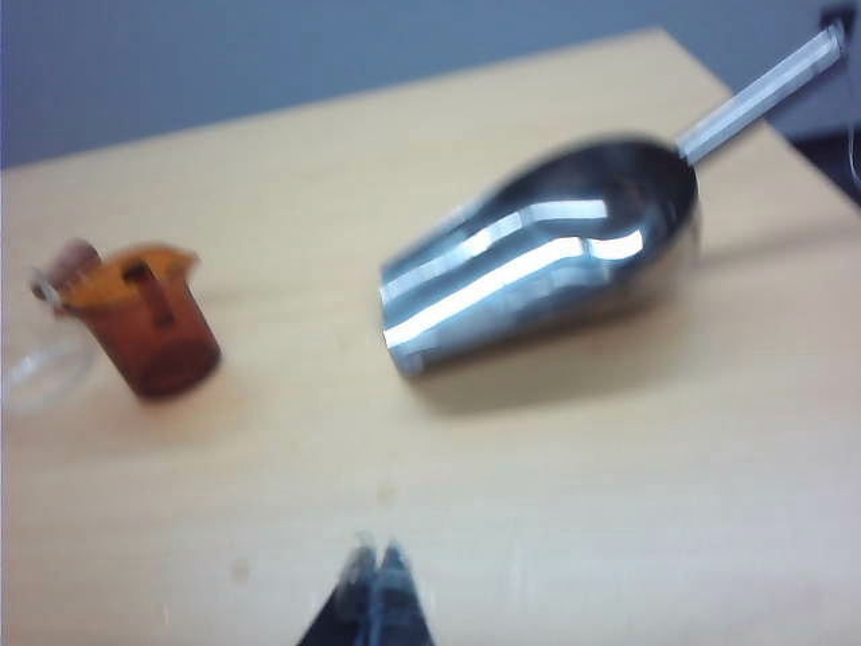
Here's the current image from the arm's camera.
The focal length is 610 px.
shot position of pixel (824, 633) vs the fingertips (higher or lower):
lower
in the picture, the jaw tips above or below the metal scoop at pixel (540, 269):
below
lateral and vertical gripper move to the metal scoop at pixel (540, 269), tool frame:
2.2 inches to the right, then 2.3 inches down
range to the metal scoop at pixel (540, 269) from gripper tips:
9.1 inches
